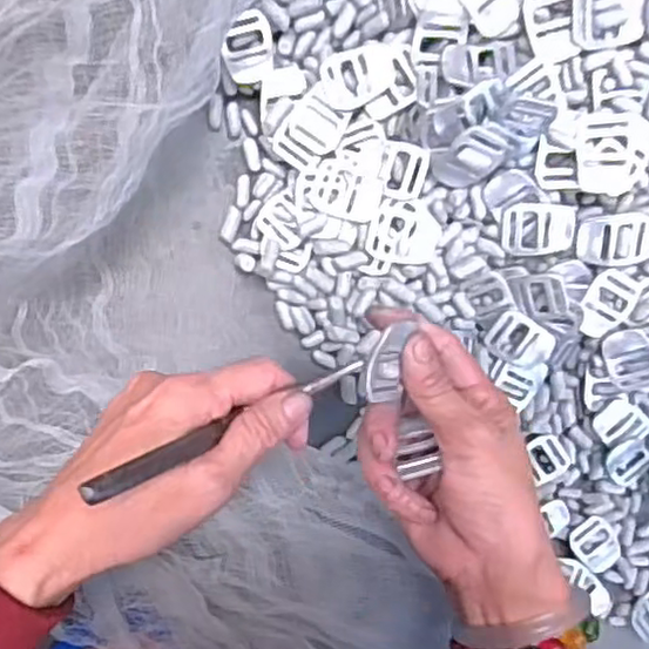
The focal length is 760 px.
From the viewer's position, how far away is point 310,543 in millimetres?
425

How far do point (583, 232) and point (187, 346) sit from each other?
0.24 m

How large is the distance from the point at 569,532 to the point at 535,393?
98 mm

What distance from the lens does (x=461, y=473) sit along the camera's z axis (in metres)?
0.34

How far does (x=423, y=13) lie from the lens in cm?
43.4

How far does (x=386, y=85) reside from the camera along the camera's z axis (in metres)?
0.45

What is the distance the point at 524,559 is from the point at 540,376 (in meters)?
0.18

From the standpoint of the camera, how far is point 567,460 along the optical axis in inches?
19.77

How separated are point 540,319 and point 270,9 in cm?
23.5

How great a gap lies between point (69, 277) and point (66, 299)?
0.043 feet

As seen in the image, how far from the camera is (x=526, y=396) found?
1.605 feet

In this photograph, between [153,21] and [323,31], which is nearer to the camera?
[153,21]

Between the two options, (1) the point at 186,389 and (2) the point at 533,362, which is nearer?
(1) the point at 186,389

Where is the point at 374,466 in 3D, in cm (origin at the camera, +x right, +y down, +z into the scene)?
(2.3, 6.7, 34.6)

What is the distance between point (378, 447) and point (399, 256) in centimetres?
14.7

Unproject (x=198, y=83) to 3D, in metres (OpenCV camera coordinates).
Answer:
(-0.063, -0.116, 0.393)

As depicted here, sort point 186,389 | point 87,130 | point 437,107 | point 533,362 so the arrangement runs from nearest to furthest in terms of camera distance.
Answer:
point 186,389, point 87,130, point 437,107, point 533,362

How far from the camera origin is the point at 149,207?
0.45 meters

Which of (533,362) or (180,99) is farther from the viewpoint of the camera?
(533,362)

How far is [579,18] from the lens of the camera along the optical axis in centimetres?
42.3

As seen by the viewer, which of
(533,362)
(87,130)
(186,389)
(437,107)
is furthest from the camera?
(533,362)

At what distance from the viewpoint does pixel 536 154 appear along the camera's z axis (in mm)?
435

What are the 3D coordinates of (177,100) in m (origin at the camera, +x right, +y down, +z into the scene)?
(-0.072, -0.107, 0.386)
